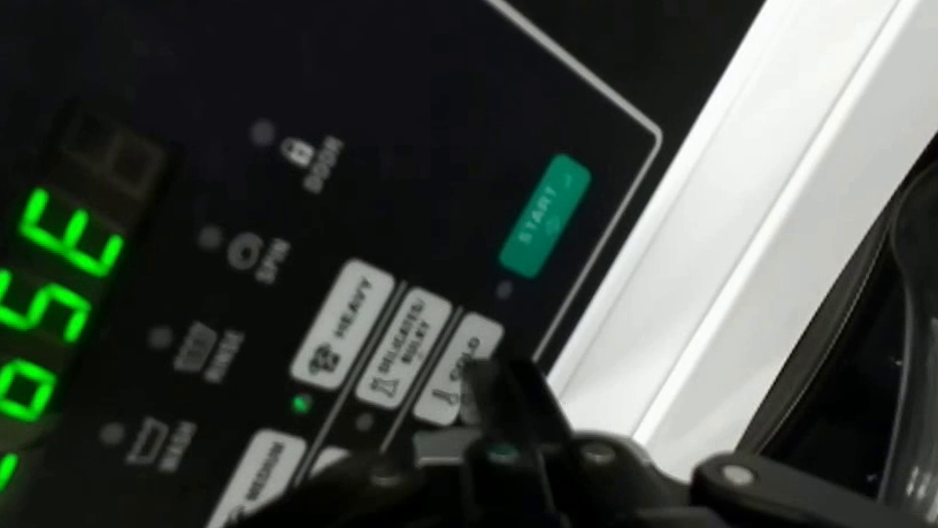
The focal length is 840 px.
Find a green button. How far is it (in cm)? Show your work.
Position in the image: (561, 189)
Edge pixels: (514, 271), (576, 161)
Apparent size = sqrt((576 - 514)^2 + (271 - 161)^2) = 126 px
True size: about 2.4 cm
Depth = focal length * true size / apparent size = 840 * 2.4 / 126 = 16.0 cm
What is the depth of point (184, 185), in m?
0.12
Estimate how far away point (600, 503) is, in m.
0.12
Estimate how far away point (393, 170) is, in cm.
14.0
